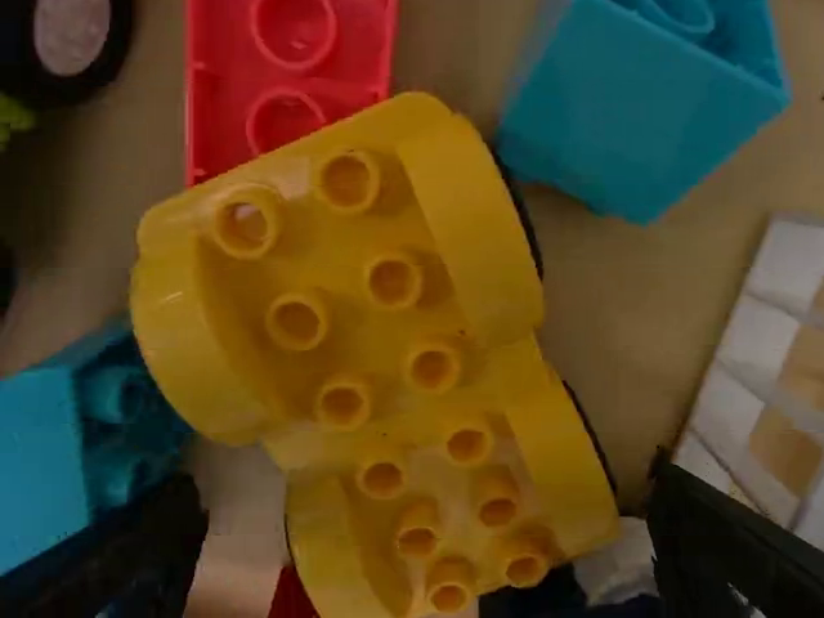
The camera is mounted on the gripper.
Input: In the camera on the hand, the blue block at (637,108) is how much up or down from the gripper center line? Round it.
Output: Up 0.07 m
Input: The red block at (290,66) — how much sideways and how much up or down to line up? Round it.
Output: Left 0.02 m; up 0.07 m
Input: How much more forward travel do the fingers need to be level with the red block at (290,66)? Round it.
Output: Roughly 0.02 m
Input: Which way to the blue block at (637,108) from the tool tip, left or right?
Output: Right
